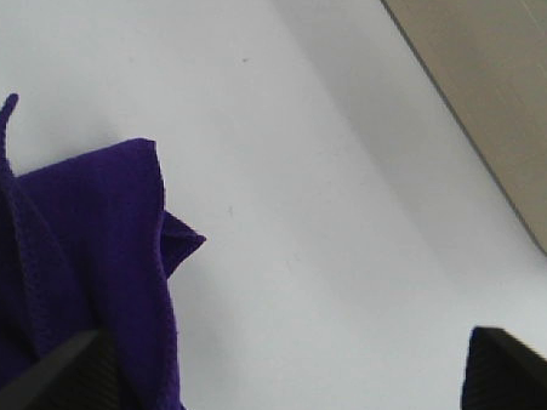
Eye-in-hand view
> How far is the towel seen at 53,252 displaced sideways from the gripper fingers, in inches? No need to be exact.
3 inches to the left, approximately.
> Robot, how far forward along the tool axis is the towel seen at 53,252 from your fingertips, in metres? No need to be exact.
0.10 metres.
